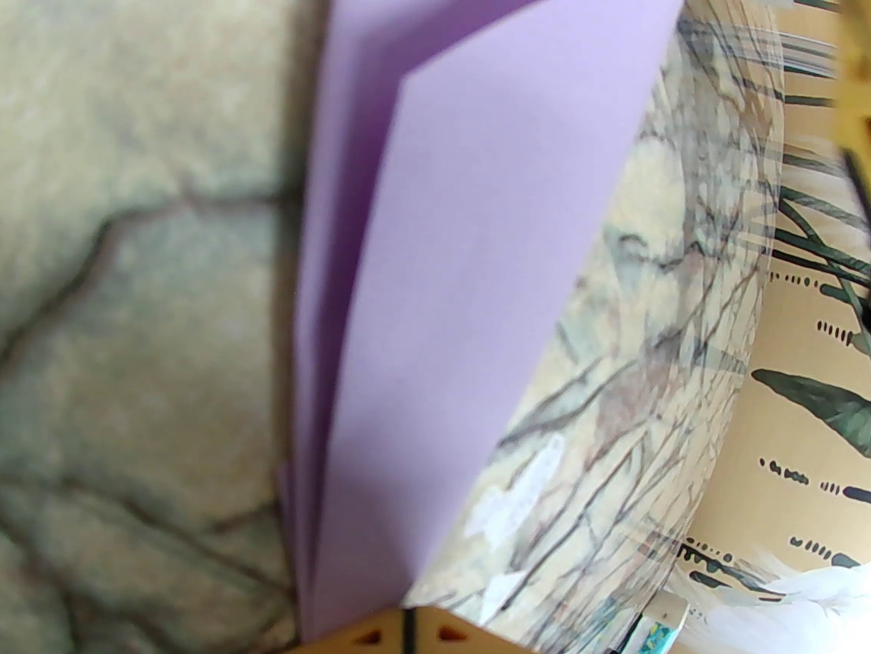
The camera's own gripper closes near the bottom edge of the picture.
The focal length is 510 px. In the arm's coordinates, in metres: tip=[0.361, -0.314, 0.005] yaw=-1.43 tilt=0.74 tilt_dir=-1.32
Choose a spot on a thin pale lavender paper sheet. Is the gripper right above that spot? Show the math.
Thin pale lavender paper sheet: at (421, 434)
Where the gripper would land: (381, 609)
Error right in the image ≈ 0.004 m
Error up in the image ≈ 0.040 m
Image right, in the arm's axes = (cos(yaw), sin(yaw)) = (cos(-1.43), sin(-1.43)) = (0.140, -0.990)
Image up, in the arm's axes = (-sin(yaw), cos(yaw)) = (0.990, 0.140)
Move = error right × image right + error up × image up = 0.004 × (0.140, -0.990) + 0.040 × (0.990, 0.140) = (0.040, 0.002) m
Goal = tip + move = (0.361, -0.314) + (0.040, 0.002) = (0.401, -0.312) m
Length of the move = √(0.040² + 0.002²) = 0.040 m
Lined up (within 0.02 m)? 0.040 ≥ 0.02, so no
